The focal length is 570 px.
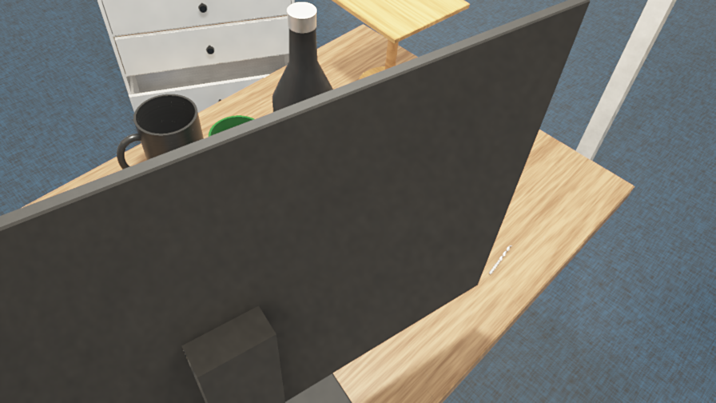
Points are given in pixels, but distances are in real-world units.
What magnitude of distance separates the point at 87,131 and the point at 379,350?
184.6cm

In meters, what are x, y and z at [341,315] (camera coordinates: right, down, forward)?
(-0.014, 0.096, 0.479)

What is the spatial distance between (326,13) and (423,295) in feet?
7.824

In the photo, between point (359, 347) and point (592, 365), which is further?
point (592, 365)

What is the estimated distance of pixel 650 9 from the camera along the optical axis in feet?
5.113

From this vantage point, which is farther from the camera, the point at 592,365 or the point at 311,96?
the point at 592,365

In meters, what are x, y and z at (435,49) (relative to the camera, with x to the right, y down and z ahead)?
(0.353, -0.690, 2.577)

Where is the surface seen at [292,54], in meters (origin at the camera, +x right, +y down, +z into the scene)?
(-0.071, -0.158, 0.612)

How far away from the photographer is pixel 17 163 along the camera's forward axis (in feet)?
6.599

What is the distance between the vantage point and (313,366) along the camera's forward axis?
520 mm

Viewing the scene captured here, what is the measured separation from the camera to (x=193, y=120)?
751 mm

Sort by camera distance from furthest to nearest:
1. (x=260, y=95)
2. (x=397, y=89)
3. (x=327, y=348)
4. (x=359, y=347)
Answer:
(x=260, y=95), (x=359, y=347), (x=327, y=348), (x=397, y=89)

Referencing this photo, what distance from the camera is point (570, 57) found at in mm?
2584

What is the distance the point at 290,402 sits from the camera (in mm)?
615

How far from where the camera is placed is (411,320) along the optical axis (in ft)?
1.923

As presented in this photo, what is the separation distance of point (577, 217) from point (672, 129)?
1795mm

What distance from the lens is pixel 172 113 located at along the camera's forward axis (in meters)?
0.805

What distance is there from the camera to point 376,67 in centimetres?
100.6

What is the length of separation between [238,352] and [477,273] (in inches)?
12.46

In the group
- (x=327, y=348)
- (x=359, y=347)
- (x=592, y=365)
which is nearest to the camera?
(x=327, y=348)

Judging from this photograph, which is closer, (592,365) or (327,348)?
(327,348)

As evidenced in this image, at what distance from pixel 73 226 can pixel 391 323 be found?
0.365 meters

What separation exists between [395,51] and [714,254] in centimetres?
155.8
